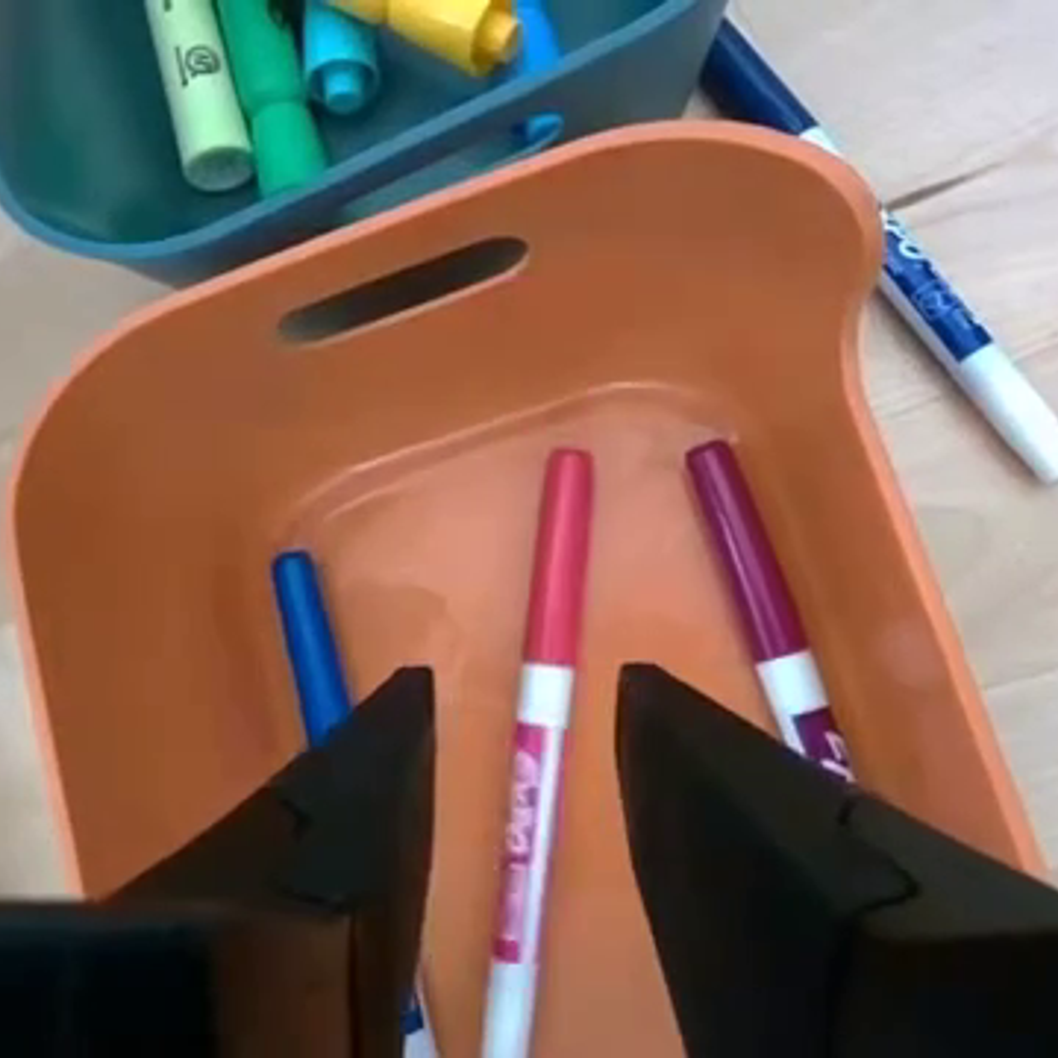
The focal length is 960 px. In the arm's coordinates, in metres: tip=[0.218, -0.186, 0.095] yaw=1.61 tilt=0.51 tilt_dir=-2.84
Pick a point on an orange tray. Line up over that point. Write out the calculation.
Orange tray: at (239, 442)
Where the gripper would land: (523, 692)
Offset right in the image ≈ -0.059 m
Offset up in the image ≈ 0.053 m
Image right, in the arm's axes = (cos(yaw), sin(yaw)) = (cos(1.61), sin(1.61)) = (-0.039, 0.999)
Image up, in the arm's axes = (-sin(yaw), cos(yaw)) = (-0.999, -0.039)
Move = offset right × image right + offset up × image up = -0.059 × (-0.039, 0.999) + 0.053 × (-0.999, -0.039) = (-0.051, -0.061) m
New position = tip + move = (0.218, -0.186) + (-0.051, -0.061) = (0.167, -0.247) m
Distance to move = √((-0.051)² + (-0.061)²) = 0.080 m
Lined up to begin with (within 0.02 m)? 0.080 ≥ 0.02, so no
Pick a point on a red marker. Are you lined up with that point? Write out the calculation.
Red marker: at (559, 571)
Where the gripper would land: (523, 692)
Offset right in the image ≈ 0.008 m
Offset up in the image ≈ 0.027 m
Image right, in the arm's axes = (cos(yaw), sin(yaw)) = (cos(1.61), sin(1.61)) = (-0.039, 0.999)
Image up, in the arm's axes = (-sin(yaw), cos(yaw)) = (-0.999, -0.039)
Move = offset right × image right + offset up × image up = 0.008 × (-0.039, 0.999) + 0.027 × (-0.999, -0.039) = (-0.027, 0.007) m
New position = tip + move = (0.218, -0.186) + (-0.027, 0.007) = (0.191, -0.179) m
Distance to move = √((-0.027)² + 0.007²) = 0.028 m
Lined up (within 0.02 m)? 0.028 ≥ 0.02, so no
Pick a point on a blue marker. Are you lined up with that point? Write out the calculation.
Blue marker: at (742, 86)
Where the gripper would land: (523, 692)
Offset right in the image ≈ 0.052 m
Offset up in the image ≈ 0.135 m
Image right, in the arm's axes = (cos(yaw), sin(yaw)) = (cos(1.61), sin(1.61)) = (-0.039, 0.999)
Image up, in the arm's axes = (-sin(yaw), cos(yaw)) = (-0.999, -0.039)
Move = offset right × image right + offset up × image up = 0.052 × (-0.039, 0.999) + 0.135 × (-0.999, -0.039) = (-0.137, 0.047) m
New position = tip + move = (0.218, -0.186) + (-0.137, 0.047) = (0.081, -0.139) m
Distance to move = √((-0.137)² + 0.047²) = 0.145 m
Lined up (within 0.02 m)? 0.145 ≥ 0.02, so no
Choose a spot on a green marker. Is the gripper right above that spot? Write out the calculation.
Green marker: at (277, 133)
Where the gripper would land: (523, 692)
Offset right in the image ≈ -0.057 m
Offset up in the image ≈ 0.133 m
Image right, in the arm's axes = (cos(yaw), sin(yaw)) = (cos(1.61), sin(1.61)) = (-0.039, 0.999)
Image up, in the arm's axes = (-sin(yaw), cos(yaw)) = (-0.999, -0.039)
Move = offset right × image right + offset up × image up = -0.057 × (-0.039, 0.999) + 0.133 × (-0.999, -0.039) = (-0.131, -0.062) m
New position = tip + move = (0.218, -0.186) + (-0.131, -0.062) = (0.087, -0.248) m
Distance to move = √((-0.131)² + (-0.062)²) = 0.145 m
Lined up (within 0.02 m)? 0.145 ≥ 0.02, so no
